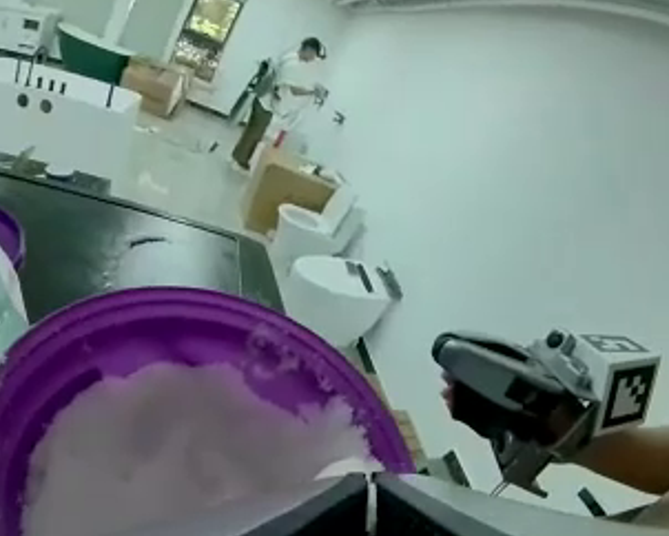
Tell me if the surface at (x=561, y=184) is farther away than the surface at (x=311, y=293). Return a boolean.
false
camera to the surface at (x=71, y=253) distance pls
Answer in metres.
0.34m
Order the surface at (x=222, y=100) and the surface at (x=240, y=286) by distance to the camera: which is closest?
the surface at (x=240, y=286)
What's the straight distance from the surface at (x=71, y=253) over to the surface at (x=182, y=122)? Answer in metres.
4.74m
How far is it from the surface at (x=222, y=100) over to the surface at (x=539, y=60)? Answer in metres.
4.39m
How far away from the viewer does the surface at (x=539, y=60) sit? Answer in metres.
1.64m
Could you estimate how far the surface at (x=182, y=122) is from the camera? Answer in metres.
4.27m
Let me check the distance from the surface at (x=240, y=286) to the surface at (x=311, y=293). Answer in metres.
1.53m
